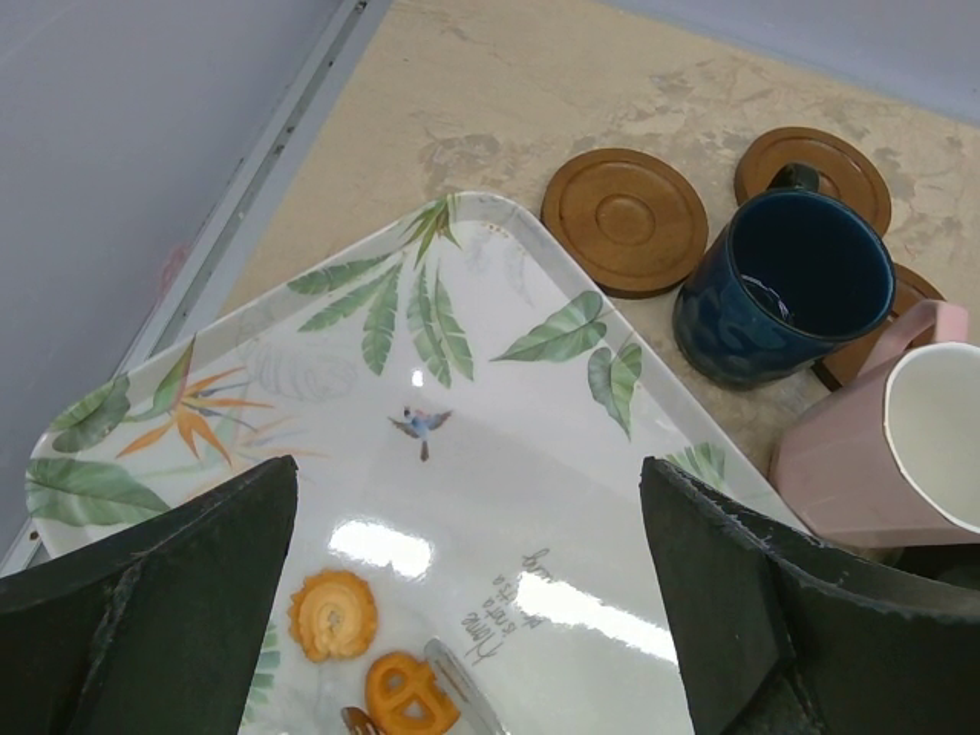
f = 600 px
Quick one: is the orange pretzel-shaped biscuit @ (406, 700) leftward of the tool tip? yep
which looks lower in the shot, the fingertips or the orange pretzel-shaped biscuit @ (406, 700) the orange pretzel-shaped biscuit @ (406, 700)
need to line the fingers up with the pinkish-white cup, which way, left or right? right
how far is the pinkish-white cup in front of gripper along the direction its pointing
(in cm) ~5.2 cm
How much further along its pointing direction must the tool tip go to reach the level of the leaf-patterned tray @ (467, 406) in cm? ~12.7 cm
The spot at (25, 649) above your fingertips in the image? nope
